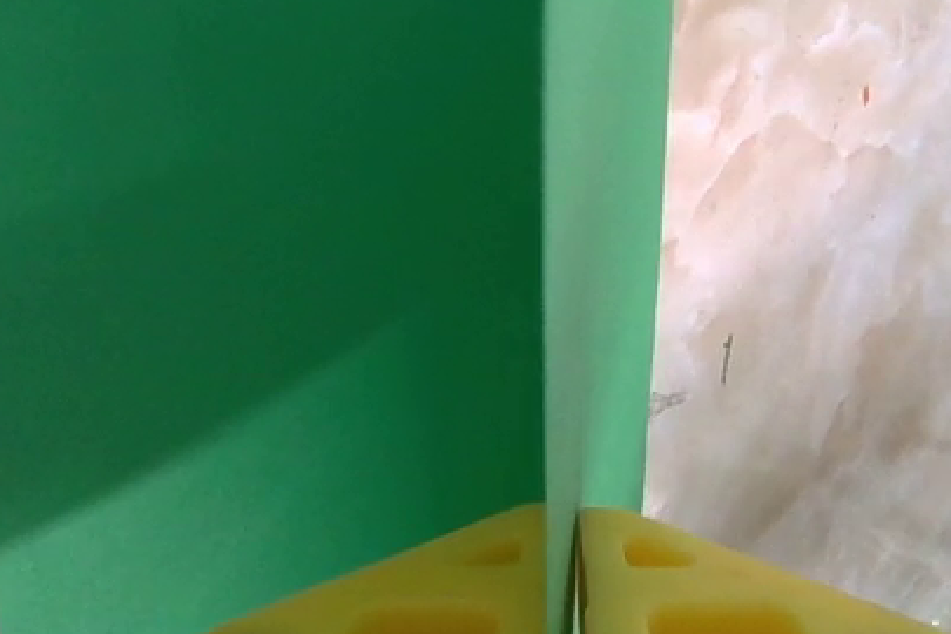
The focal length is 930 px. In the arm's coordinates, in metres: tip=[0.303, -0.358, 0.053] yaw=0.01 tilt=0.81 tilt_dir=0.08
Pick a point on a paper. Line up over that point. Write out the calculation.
Paper: at (210, 111)
Spot straight below the gripper: (379, 409)
Gap right in the image ≈ -0.015 m
Gap up in the image ≈ 0.042 m
Image right, in the arm's axes = (cos(yaw), sin(yaw)) = (cos(0.01), sin(0.01)) = (1.000, 0.010)
Image up, in the arm's axes = (-sin(yaw), cos(yaw)) = (-0.010, 1.000)
Move = gap right × image right + gap up × image up = -0.015 × (1.000, 0.010) + 0.042 × (-0.010, 1.000) = (-0.015, 0.042) m
New position = tip + move = (0.303, -0.358) + (-0.015, 0.042) = (0.288, -0.316) m
Length of the move = √((-0.015)² + 0.042²) = 0.045 m
Already lined up (within 0.02 m)? 0.045 ≥ 0.02, so no
